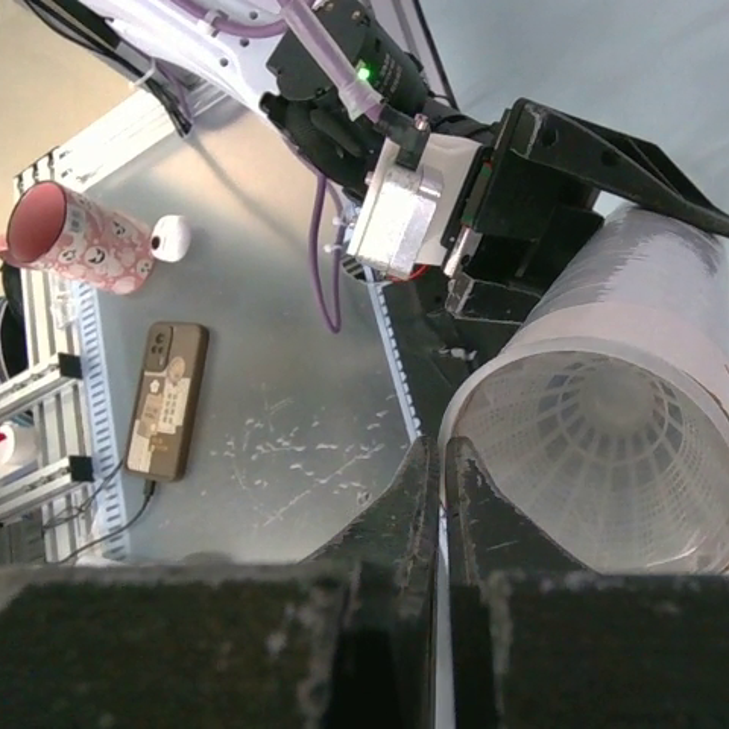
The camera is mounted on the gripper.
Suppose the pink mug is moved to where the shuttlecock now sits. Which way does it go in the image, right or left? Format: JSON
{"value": "right"}
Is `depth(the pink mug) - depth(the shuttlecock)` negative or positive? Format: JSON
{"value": "positive"}
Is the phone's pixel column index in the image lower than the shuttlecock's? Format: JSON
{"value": "yes"}
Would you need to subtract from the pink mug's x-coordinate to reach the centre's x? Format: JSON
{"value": "no"}
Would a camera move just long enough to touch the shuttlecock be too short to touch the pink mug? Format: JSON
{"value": "yes"}
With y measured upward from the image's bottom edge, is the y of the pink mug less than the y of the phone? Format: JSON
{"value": "no"}
